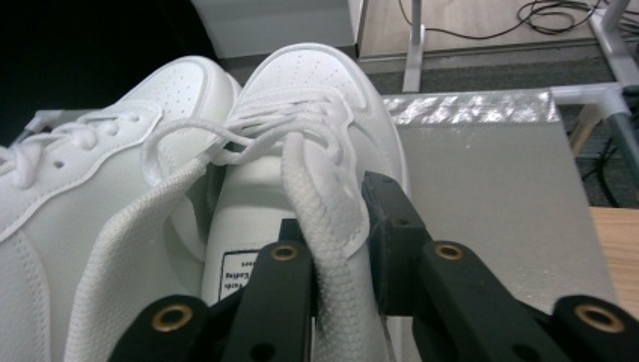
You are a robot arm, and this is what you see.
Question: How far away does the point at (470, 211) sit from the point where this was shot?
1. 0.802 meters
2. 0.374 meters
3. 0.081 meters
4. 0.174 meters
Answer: 4. 0.174 meters

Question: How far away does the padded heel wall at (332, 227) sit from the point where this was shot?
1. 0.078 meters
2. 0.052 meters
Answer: 1. 0.078 meters

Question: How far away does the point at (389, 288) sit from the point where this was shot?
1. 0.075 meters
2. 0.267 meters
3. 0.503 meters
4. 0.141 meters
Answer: 1. 0.075 meters

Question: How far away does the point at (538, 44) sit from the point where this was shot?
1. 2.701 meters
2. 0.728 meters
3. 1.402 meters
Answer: 3. 1.402 meters

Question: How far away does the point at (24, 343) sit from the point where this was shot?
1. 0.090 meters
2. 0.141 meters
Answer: 1. 0.090 meters

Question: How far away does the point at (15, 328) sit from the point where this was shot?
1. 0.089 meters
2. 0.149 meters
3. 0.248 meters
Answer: 1. 0.089 meters

